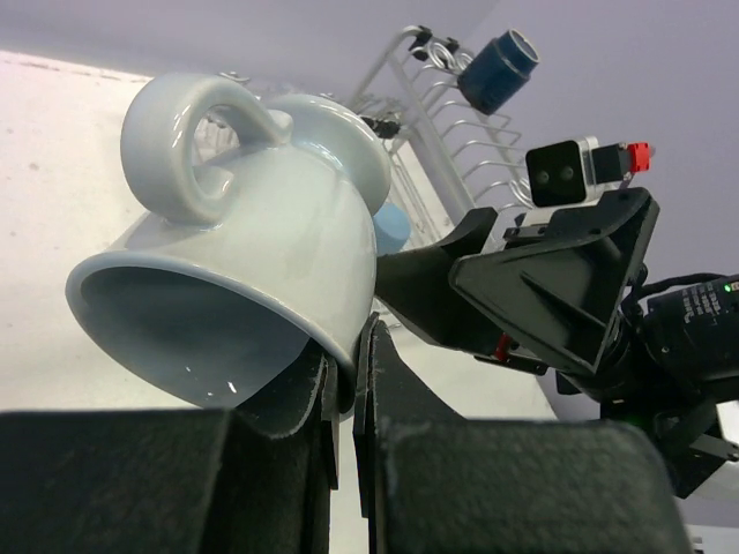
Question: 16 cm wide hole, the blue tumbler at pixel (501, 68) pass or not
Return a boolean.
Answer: True

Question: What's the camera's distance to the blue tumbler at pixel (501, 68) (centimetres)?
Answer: 51.6

